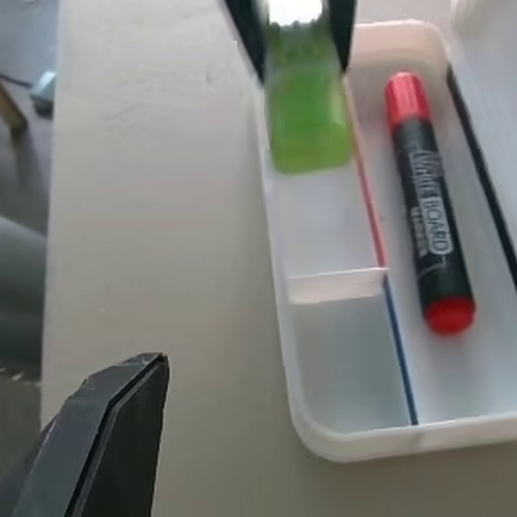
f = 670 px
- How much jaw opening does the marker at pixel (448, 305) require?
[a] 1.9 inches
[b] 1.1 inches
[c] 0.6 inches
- [c] 0.6 inches
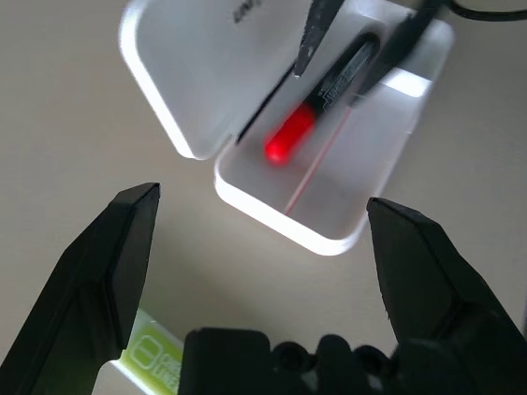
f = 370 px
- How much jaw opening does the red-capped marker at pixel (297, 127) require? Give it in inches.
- 0.6 inches.
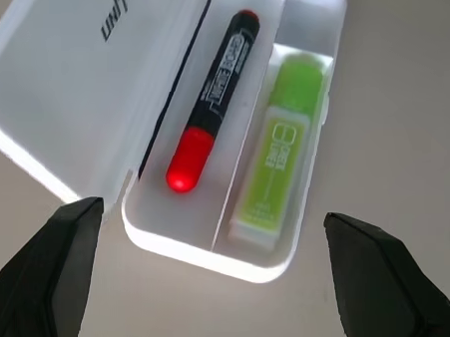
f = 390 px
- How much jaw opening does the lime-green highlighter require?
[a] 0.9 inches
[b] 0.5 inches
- [a] 0.9 inches
